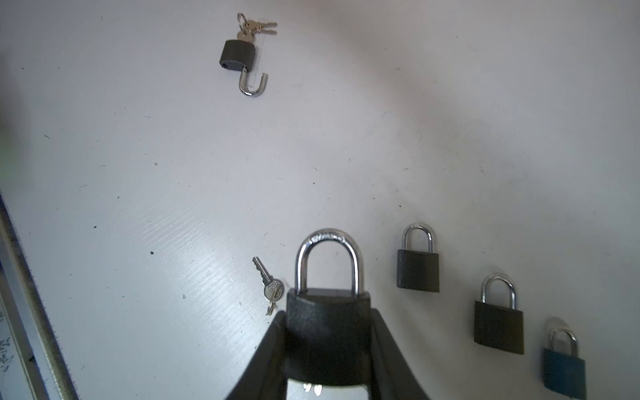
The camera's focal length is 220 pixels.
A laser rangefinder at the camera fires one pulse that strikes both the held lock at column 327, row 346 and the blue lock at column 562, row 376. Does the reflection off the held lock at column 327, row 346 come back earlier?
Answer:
yes
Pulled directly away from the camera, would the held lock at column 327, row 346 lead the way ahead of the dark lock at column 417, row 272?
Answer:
no
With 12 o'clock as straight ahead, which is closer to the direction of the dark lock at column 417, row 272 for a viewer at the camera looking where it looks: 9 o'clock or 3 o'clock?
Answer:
3 o'clock
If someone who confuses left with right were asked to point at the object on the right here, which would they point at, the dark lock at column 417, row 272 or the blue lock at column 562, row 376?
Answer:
the dark lock
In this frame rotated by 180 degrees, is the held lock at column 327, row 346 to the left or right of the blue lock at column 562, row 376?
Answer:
right
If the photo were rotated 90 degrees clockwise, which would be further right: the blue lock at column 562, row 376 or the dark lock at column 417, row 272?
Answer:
the dark lock
